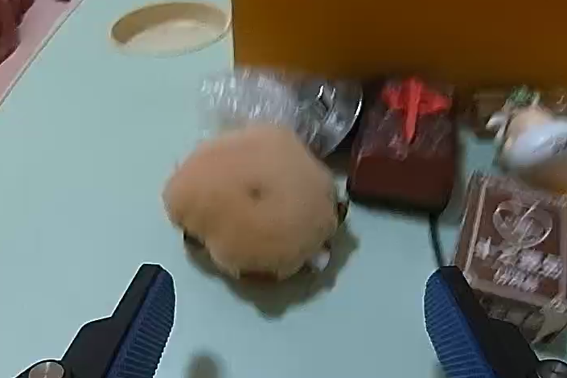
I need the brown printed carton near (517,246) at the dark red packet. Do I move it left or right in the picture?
Left.
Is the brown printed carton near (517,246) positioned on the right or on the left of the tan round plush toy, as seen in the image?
Right.
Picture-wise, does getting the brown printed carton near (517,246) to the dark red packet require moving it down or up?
Up.
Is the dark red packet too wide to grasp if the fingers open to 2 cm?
Yes.
